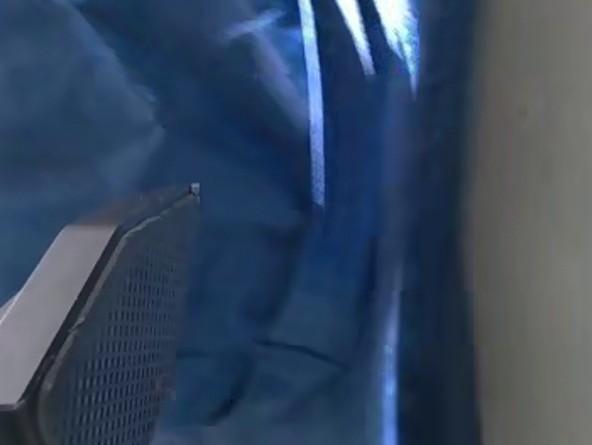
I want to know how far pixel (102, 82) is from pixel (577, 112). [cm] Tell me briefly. The vector from pixel (102, 82) to pixel (577, 112) has a length of 9.1 centimeters.
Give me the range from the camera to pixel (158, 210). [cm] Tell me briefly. From the lens, pixel (158, 210) is about 8.9 centimeters away.
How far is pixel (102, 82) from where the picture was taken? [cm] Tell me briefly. The distance from the camera to pixel (102, 82) is 13.5 centimeters.
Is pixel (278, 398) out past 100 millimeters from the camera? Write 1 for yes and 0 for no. 1
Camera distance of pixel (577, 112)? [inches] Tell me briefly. The distance from the camera to pixel (577, 112) is 4.1 inches.
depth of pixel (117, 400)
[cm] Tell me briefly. Along the camera's viewing axis, pixel (117, 400) is 7.7 centimeters out.
